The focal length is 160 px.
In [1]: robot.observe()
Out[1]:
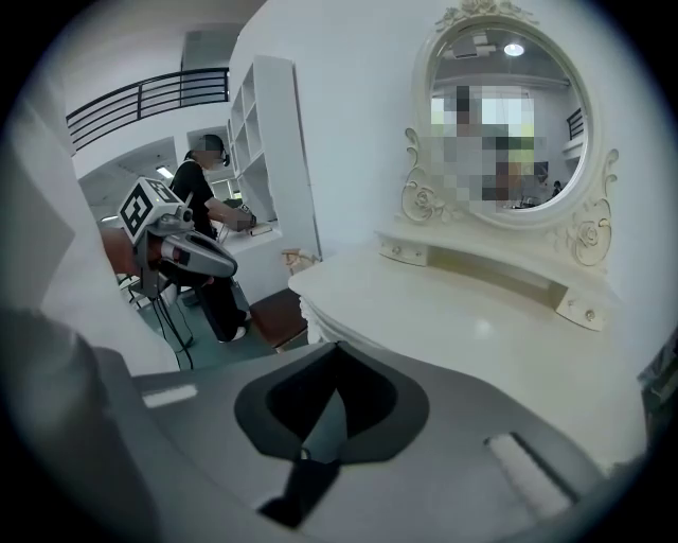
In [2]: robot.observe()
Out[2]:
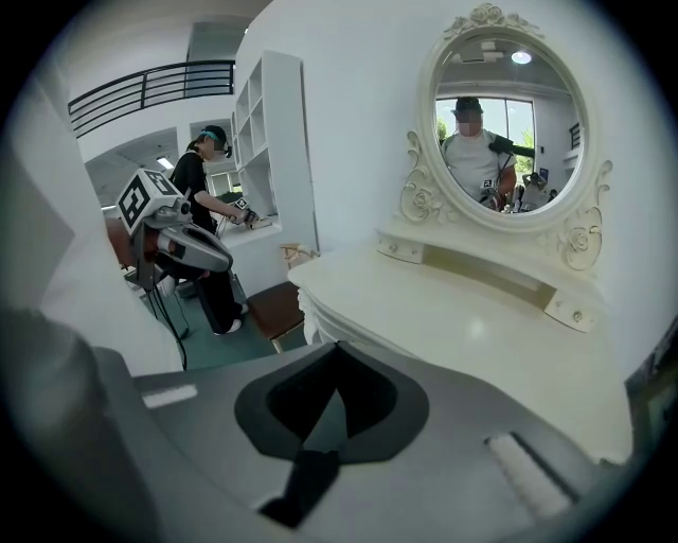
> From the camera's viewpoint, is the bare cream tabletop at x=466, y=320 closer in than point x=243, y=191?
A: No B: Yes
B
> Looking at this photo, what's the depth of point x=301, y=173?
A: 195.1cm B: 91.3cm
B
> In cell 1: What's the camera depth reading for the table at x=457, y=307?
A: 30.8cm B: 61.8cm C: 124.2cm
A
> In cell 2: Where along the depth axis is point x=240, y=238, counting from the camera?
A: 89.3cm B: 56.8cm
A
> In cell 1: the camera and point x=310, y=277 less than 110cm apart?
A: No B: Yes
B
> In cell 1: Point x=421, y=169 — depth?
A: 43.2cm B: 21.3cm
A
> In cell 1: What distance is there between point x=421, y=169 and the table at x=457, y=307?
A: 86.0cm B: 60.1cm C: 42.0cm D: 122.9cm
C
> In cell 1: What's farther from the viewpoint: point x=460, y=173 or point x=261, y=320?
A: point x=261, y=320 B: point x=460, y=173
A
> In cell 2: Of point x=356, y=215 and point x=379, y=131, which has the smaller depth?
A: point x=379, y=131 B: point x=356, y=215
A
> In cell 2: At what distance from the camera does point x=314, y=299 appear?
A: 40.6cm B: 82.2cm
A
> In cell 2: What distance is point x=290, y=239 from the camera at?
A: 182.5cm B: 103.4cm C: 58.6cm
B
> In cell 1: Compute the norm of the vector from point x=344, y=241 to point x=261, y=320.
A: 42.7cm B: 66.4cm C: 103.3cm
B
